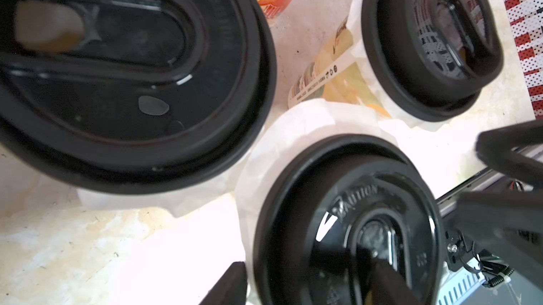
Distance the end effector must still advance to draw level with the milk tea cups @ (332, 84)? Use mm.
About 110 millimetres.
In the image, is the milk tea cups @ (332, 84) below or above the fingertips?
Above.
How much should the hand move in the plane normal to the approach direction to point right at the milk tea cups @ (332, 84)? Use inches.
Right 0.7 inches, up 1.6 inches.
